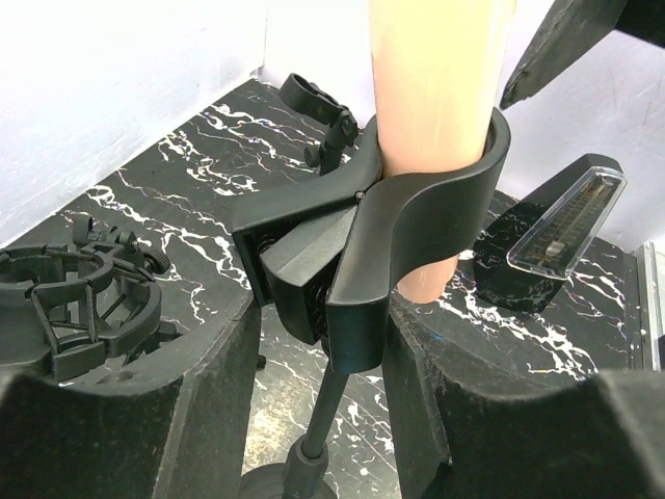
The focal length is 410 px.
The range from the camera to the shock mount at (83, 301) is 16.1 cm.
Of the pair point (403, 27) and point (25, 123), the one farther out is point (25, 123).
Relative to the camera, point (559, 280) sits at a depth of 49.1 cm.
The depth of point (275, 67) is 77.1 cm.
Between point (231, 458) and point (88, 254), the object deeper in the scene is point (88, 254).
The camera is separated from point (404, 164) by 11.9 cm.
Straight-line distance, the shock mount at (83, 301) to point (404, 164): 13.4 cm.
